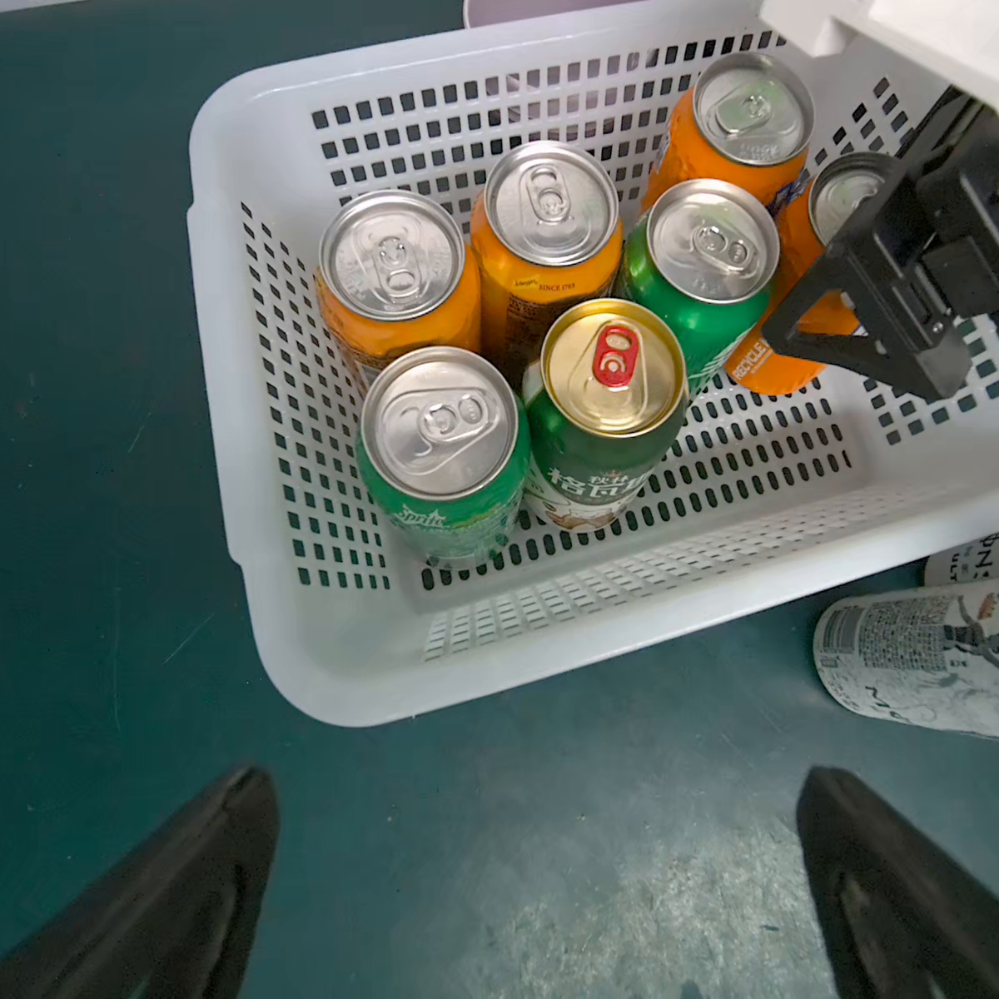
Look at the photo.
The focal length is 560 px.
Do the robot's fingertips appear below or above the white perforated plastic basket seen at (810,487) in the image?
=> below
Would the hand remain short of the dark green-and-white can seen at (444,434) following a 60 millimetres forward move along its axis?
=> yes
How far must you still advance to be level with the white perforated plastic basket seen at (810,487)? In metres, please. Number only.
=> 0.222
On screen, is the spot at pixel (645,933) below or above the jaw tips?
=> below
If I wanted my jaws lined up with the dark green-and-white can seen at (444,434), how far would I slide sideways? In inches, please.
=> left by 1.3
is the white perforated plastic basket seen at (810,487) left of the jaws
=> no
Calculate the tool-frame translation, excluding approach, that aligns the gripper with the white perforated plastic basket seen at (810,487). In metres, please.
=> right by 0.155; down by 0.058
